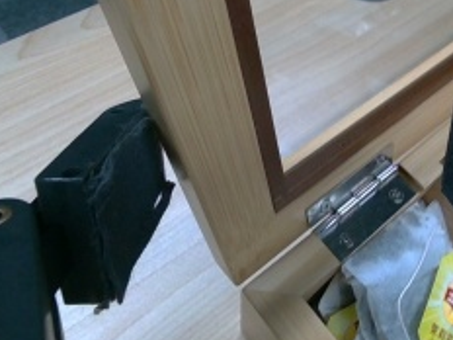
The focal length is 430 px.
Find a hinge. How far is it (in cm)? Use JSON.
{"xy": [356, 208], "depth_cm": 13.4}
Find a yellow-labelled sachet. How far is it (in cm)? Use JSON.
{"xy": [446, 325], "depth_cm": 13.6}
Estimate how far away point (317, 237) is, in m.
0.128
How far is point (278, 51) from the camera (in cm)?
27.0
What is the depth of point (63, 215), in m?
0.069
